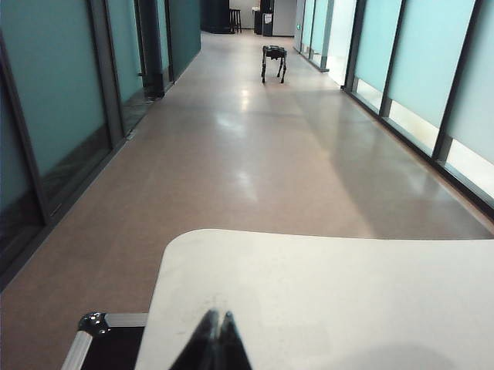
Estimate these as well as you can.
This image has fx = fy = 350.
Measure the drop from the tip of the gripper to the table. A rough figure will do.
About 15 cm

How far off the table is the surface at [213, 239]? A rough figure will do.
About 0 cm

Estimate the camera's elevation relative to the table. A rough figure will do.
About 23 cm

